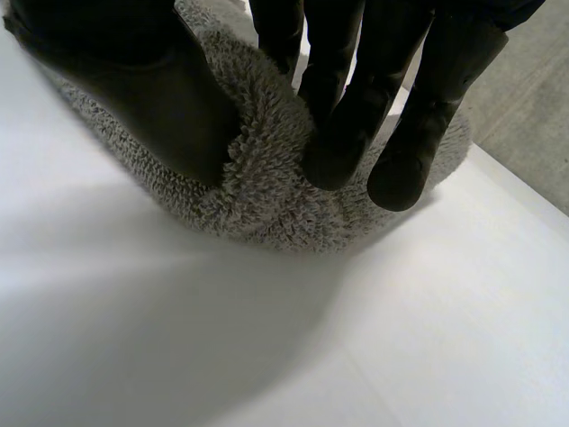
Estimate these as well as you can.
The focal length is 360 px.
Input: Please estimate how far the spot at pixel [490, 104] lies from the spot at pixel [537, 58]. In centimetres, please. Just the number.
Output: 8.2
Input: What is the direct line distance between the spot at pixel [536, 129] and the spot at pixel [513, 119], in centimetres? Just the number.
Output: 3.5
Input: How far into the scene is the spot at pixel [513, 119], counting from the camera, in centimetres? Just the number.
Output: 54.4
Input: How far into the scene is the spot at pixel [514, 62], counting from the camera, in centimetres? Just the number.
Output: 53.5
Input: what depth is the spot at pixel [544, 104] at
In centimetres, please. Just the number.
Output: 51.5
